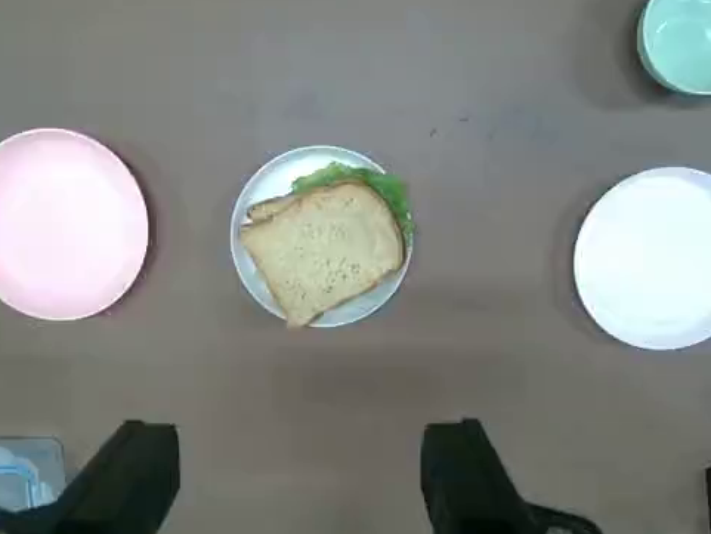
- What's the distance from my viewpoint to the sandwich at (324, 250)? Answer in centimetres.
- 53.4 cm.
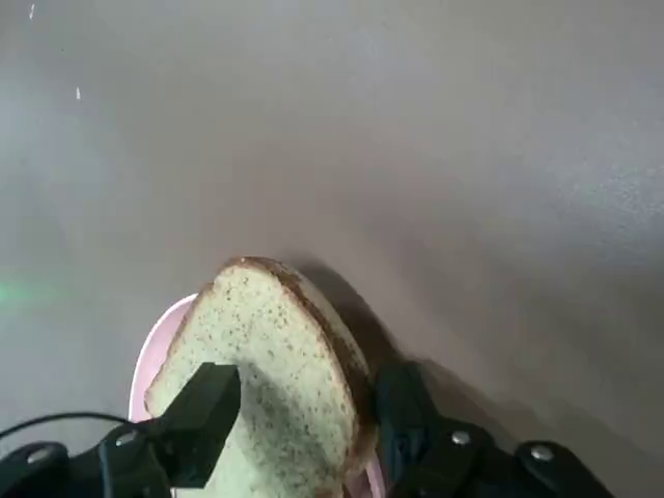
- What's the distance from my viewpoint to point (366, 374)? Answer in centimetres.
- 15.3 cm.
